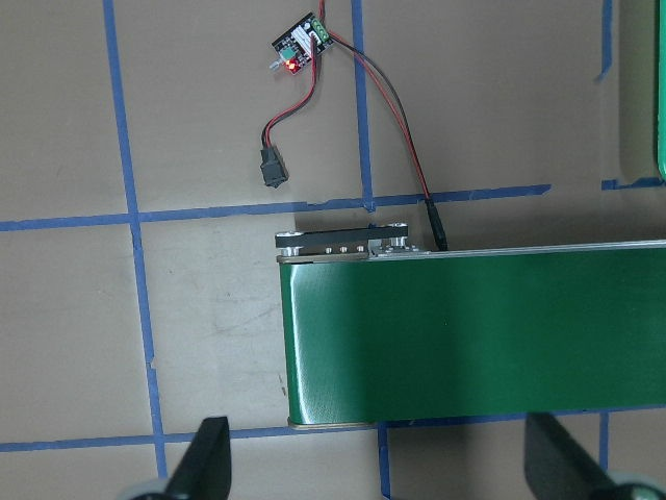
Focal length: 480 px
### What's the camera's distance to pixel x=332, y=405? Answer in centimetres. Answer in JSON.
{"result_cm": 43.6}

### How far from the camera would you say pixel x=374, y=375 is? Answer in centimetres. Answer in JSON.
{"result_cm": 43.4}

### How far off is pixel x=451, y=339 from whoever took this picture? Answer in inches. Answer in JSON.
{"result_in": 17.0}

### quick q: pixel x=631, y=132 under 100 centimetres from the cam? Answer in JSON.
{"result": true}

